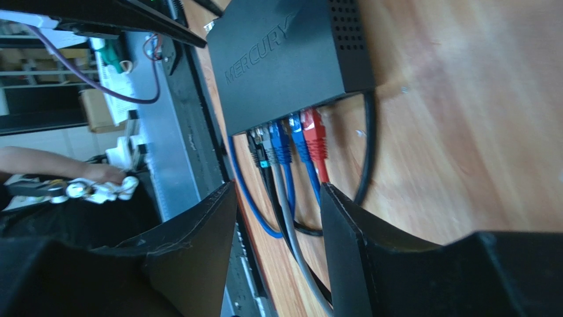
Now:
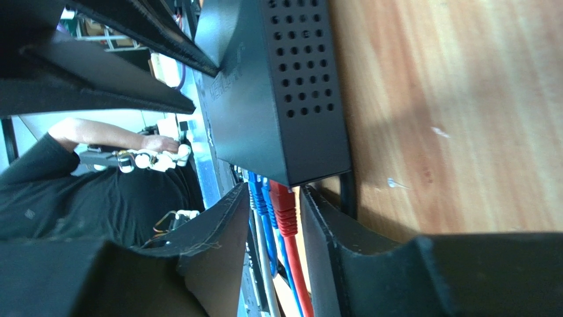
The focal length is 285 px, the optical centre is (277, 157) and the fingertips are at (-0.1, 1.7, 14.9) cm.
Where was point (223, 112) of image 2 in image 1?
[249, 87]
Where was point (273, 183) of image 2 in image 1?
[309, 115]
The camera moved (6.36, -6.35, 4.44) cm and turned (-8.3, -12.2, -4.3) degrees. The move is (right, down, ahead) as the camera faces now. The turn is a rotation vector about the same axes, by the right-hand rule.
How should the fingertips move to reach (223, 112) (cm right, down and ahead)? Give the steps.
Match in image 1: (249, 87)
Lens distortion: small
Corrected for the turn = (249, 87) rotated by (8.3, 12.2, 4.3) degrees = (317, 41)
Disparity in x = 317 - 223 = 94 px
Pixels from centre = 317 - 277 = 40 px
Depth = (focal length × move right - pixels from centre × move ahead) / disparity = (285 × 6.36 - 40 × 4.44) / 94 = (1812.6 - 177.6) / 94 = 1635 / 94 = 17.4 cm
Right of the camera = (x - centre x) × depth / focal length = (223 - 277) × 17.4 / 285 = -3.3 cm
Down from the camera = (y - centre y) × depth / focal length = (112 - 157) × 17.4 / 285 = -2.7 cm
From the fingertips = (right, down, depth) - fingertips = (-3.3, -2.7, 17.4) - (-0.1, 1.7, 14.9) = (-3.2, -4.4, 2.5) cm
Would the fingertips close on that exact spot? no
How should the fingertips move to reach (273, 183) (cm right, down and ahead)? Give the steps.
Match in image 1: (309, 115)
Lens distortion: small
Corrected for the turn = (309, 115) rotated by (8.3, 12.2, 4.3) degrees = (380, 73)
Disparity in y = 73 - 183 = -110 px
Pixels from centre = 73 - 157 = -84 px
Depth = (focal length × move down - pixels from centre × move ahead) / disparity = (285 × (-6.35) - (-84) × 4.44) / (-110) = (-1809.75 - (-372.96)) / (-110) = -1436.79 / (-110) = 13.1 cm
Right of the camera = (x - centre x) × depth / focal length = (273 - 277) × 13.1 / 285 = -0.2 cm
Down from the camera = (y - centre y) × depth / focal length = (183 - 157) × 13.1 / 285 = 1.2 cm
From the fingertips = (right, down, depth) - fingertips = (-0.2, 1.2, 13.1) - (-0.1, 1.7, 14.9) = (-0.1, -0.5, -1.8) cm
Would the fingertips close on that exact spot? maybe
